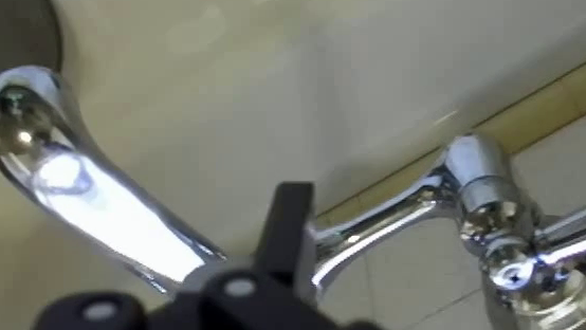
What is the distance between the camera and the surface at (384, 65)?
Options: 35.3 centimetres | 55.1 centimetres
55.1 centimetres
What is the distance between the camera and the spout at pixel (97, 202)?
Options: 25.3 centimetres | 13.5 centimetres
25.3 centimetres
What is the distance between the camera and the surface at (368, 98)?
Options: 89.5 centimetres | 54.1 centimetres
54.1 centimetres
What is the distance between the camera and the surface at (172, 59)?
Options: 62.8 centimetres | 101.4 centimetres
62.8 centimetres
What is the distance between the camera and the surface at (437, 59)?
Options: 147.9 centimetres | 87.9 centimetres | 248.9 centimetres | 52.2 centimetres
52.2 centimetres
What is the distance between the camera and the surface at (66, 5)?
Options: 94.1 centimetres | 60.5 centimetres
60.5 centimetres
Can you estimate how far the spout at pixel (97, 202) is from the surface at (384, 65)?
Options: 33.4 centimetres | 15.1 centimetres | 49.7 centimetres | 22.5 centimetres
33.4 centimetres
